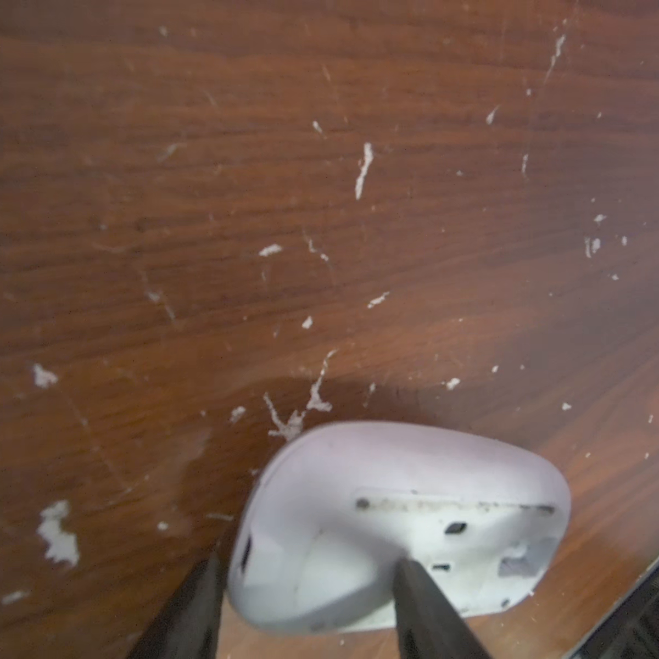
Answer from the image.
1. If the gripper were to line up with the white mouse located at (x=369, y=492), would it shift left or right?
Right.
